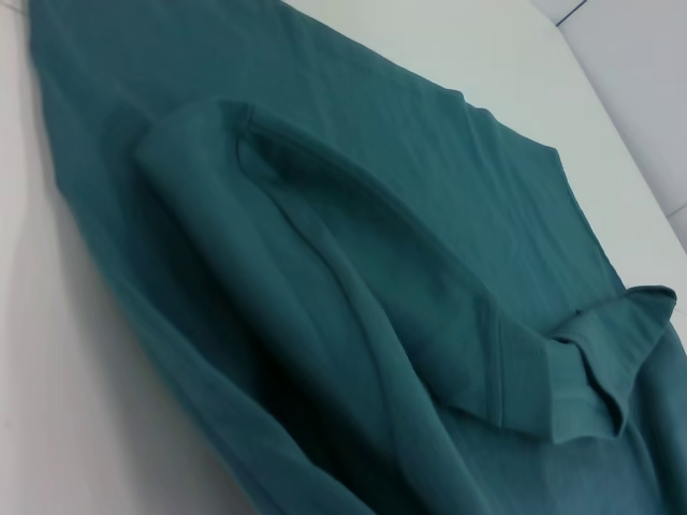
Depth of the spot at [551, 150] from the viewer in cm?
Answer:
~66.0 centimeters.
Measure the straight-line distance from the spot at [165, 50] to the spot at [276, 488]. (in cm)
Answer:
~21.5 centimeters.
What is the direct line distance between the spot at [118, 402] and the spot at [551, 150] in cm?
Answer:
~55.4 centimeters.
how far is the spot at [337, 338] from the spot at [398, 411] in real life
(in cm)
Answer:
~3.6 centimeters.
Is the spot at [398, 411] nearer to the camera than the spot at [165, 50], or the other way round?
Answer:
The spot at [398, 411].
